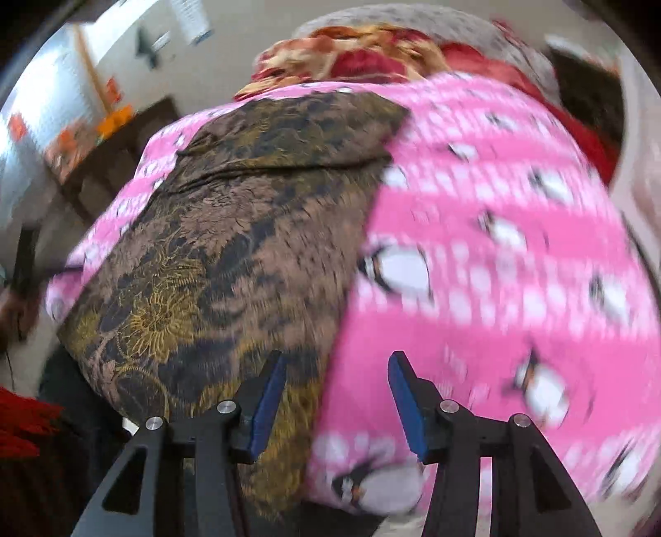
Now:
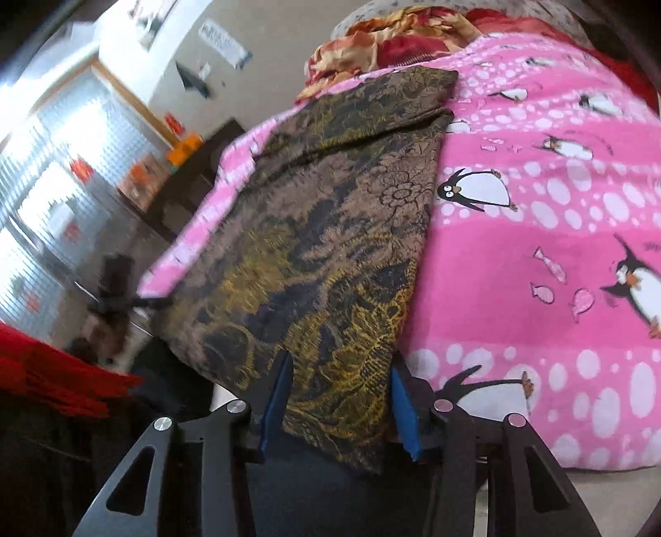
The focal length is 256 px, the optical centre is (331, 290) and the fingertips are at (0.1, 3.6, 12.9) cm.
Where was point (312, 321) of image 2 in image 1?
[225, 389]
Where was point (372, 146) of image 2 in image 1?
[299, 179]
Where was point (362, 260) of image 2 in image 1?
[274, 331]
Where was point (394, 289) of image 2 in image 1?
[305, 377]
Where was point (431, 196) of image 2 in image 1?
[351, 270]
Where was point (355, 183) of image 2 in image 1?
[274, 226]
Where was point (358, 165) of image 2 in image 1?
[280, 200]
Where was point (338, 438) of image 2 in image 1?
[256, 498]
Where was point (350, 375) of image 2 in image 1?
[266, 451]
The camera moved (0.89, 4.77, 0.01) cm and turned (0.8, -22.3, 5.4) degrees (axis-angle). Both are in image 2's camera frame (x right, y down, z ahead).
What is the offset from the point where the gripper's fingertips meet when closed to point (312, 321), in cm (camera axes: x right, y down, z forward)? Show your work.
Match in image 1: (225, 389)
Lens distortion: too large to triangulate
Estimated depth ≈ 15.4 cm
Right of the camera = (x - centre x) × depth / focal length = (312 - 331) × 15.4 / 256 = -1.1 cm
Down from the camera = (y - centre y) × depth / focal length = (321 - 290) × 15.4 / 256 = 1.9 cm
Offset = (right, down, depth) - fingertips = (-1.1, 1.9, 15.4) - (0.1, 3.6, 12.9) = (-1.2, -1.7, 2.5) cm
Between the fingers? no
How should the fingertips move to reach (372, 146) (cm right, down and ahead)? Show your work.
Match in image 1: (299, 179)
Lens distortion: too large to triangulate
Estimated depth ≈ 26.6 cm
Right of the camera ≈ 4.8 cm
Down from the camera ≈ -17.0 cm
Offset = (right, down, depth) - fingertips = (4.8, -17.0, 26.6) - (0.1, 3.6, 12.9) = (4.7, -20.6, 13.7) cm
Between the fingers? no
